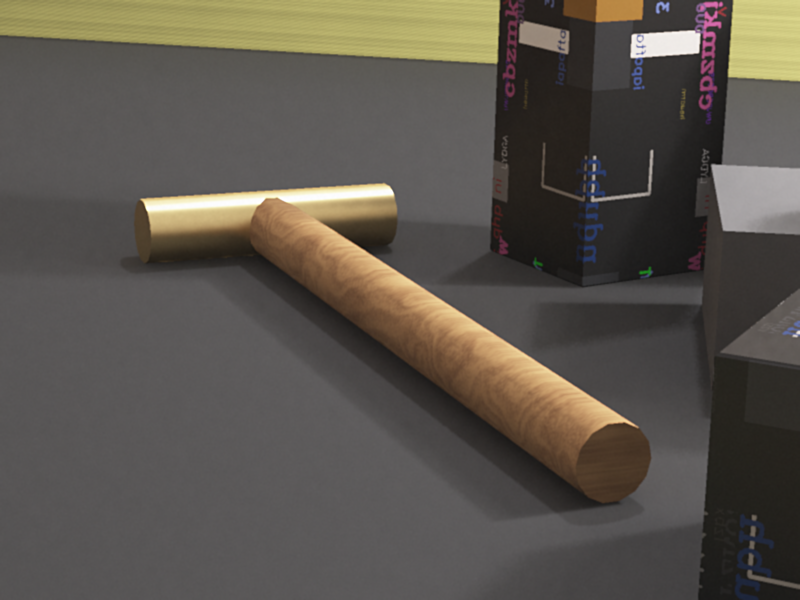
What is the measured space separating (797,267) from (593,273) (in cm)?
15.3

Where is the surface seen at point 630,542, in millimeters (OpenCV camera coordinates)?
(64, 68, 555)

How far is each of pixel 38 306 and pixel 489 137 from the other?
41.3 cm

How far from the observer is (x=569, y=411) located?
0.588 metres

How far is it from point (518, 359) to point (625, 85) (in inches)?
8.10

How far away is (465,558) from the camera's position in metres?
0.541

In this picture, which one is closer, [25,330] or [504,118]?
[25,330]

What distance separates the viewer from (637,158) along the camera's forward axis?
813 mm

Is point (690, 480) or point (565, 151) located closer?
point (690, 480)

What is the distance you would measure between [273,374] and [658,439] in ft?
0.458

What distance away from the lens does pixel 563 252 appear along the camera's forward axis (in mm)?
822

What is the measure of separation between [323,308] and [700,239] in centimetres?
17.2

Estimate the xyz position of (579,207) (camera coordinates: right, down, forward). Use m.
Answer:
(0.073, -0.038, 0.809)

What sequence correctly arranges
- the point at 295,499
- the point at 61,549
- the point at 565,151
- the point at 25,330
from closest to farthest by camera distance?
1. the point at 61,549
2. the point at 295,499
3. the point at 25,330
4. the point at 565,151

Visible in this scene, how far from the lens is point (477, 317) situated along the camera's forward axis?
30.26 inches

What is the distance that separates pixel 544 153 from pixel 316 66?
0.547 metres

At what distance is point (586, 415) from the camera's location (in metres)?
0.582

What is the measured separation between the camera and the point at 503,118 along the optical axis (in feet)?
2.784

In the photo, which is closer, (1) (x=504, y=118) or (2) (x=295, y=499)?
(2) (x=295, y=499)

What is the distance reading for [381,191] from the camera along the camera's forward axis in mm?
865

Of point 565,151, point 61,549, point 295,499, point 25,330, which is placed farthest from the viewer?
point 565,151

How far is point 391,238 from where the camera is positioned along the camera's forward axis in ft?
2.846

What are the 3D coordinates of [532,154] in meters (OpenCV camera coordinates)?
(0.055, -0.061, 0.833)
